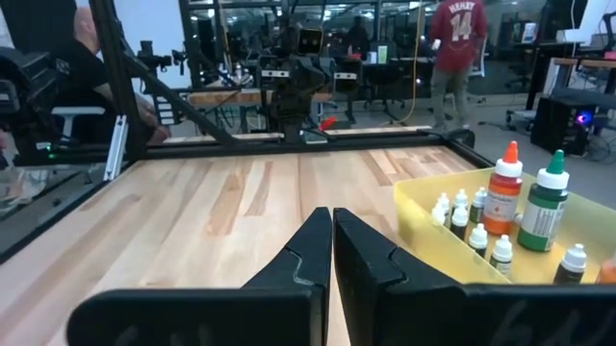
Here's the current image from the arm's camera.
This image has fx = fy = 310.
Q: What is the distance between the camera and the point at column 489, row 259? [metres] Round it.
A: 0.36 metres
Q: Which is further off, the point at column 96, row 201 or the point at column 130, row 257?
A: The point at column 96, row 201
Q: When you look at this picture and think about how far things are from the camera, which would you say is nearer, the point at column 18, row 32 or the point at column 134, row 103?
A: The point at column 134, row 103
